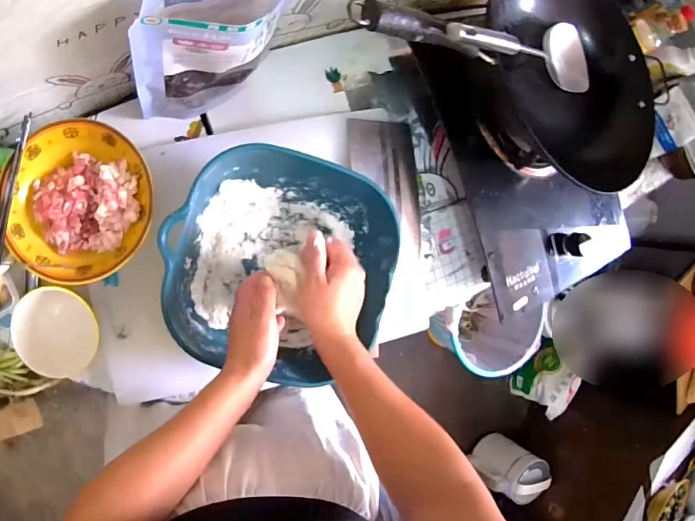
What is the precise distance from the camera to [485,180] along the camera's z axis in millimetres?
647

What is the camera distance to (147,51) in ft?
1.203

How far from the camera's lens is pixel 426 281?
688 millimetres

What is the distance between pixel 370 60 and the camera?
657 millimetres

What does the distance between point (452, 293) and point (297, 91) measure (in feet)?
1.203

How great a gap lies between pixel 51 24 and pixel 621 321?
1.449m

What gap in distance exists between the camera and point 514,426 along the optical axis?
154.0 cm

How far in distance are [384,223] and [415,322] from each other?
0.583 feet

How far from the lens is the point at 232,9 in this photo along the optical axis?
1.416 ft

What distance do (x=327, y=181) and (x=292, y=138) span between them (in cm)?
8.3

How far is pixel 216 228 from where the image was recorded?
0.567 m

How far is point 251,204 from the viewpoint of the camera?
23.04 inches

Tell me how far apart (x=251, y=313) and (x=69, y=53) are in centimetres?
31.1

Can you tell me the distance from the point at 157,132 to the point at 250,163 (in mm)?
141

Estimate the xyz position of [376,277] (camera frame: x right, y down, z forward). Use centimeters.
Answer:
(3.6, 2.0, 57.2)

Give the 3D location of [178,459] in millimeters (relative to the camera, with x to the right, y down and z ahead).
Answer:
(-133, 167, 351)

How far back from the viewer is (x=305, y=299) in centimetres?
47.6

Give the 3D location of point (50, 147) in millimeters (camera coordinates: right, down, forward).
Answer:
(-337, -134, 460)
